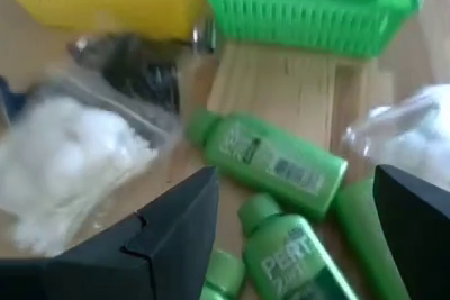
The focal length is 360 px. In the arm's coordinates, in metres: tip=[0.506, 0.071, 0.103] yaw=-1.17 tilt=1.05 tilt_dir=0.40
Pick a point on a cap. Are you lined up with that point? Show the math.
Cap: pixel (259, 209)
Spot straight below the gripper: (290, 261)
Error right in the picture: about -0.015 m
Error up in the picture: about 0.028 m
Picture right, in the arm's axes = (cos(yaw), sin(yaw)) = (cos(-1.17), sin(-1.17)) = (0.390, -0.921)
Picture up, in the arm's axes = (-sin(yaw), cos(yaw)) = (0.921, 0.390)
Move = error right * picture right + error up * picture up = -0.015 * (0.390, -0.921) + 0.028 * (0.921, 0.390) = (0.020, 0.025) m
New position = tip + move = (0.506, 0.071) + (0.020, 0.025) = (0.526, 0.096) m
Distance to move = sqrt(0.020^2 + 0.025^2) = 0.032 m
Lined up (within 0.02 m)? 0.032 >= 0.02, so no
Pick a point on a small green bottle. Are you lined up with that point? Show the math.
Small green bottle: pixel (224, 273)
Spot straight below the gripper: (290, 261)
Error right in the picture: about -0.031 m
Error up in the picture: about -0.004 m
Picture right, in the arm's axes = (cos(yaw), sin(yaw)) = (cos(-1.17), sin(-1.17)) = (0.390, -0.921)
Picture up, in the arm's axes = (-sin(yaw), cos(yaw)) = (0.921, 0.390)
Move = error right * picture right + error up * picture up = -0.031 * (0.390, -0.921) + (-0.004) * (0.921, 0.390) = (-0.016, 0.027) m
New position = tip + move = (0.506, 0.071) + (-0.016, 0.027) = (0.490, 0.098) m
Distance to move = sqrt((-0.016)^2 + 0.027^2) = 0.031 m
Lined up (within 0.02 m)? 0.031 >= 0.02, so no
